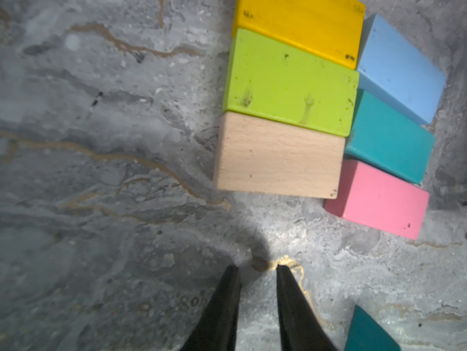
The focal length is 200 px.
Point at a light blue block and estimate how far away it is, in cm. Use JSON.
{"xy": [402, 78], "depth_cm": 10.6}
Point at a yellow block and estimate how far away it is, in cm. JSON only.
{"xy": [318, 26], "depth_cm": 8.9}
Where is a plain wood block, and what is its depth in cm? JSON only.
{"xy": [273, 157], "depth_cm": 8.6}
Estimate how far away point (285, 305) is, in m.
0.073
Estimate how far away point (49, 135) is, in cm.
7.1
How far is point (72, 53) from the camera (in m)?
0.071
